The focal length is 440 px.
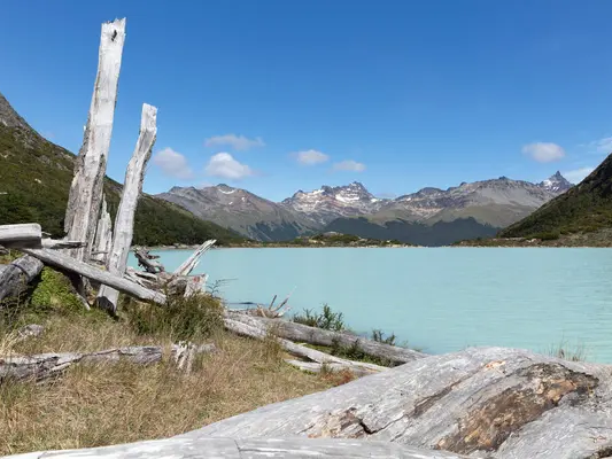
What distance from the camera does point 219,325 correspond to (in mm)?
10195

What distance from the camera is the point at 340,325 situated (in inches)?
586

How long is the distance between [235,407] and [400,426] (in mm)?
3749

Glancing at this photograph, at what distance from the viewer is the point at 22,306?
8.60 metres

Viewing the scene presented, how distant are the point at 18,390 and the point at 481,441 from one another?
4669mm

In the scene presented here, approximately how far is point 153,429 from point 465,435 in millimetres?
3426

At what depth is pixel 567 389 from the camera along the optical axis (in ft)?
11.9

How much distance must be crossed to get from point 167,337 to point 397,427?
619 cm

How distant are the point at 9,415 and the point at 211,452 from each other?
12.9 ft

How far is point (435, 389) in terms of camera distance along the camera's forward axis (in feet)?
10.9

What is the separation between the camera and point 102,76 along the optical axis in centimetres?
1324

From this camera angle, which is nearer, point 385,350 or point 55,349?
point 55,349

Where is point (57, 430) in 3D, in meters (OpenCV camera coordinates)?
(-2.54, 2.06, 4.47)

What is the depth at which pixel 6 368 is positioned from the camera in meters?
4.78

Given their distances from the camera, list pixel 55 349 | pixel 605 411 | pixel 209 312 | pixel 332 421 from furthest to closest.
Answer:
1. pixel 209 312
2. pixel 55 349
3. pixel 605 411
4. pixel 332 421

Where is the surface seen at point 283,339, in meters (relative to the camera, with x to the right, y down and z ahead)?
(-0.57, 2.75, 10.92)

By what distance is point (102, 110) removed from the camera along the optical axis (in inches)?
513

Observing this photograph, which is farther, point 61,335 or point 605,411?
point 61,335

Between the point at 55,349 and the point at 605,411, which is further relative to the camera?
the point at 55,349

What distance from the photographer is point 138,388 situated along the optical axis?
578cm

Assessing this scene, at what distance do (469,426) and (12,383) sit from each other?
184 inches

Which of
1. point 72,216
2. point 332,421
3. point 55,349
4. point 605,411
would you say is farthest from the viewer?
point 72,216

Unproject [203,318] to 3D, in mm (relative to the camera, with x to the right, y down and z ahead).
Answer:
(-2292, 2001, 9790)
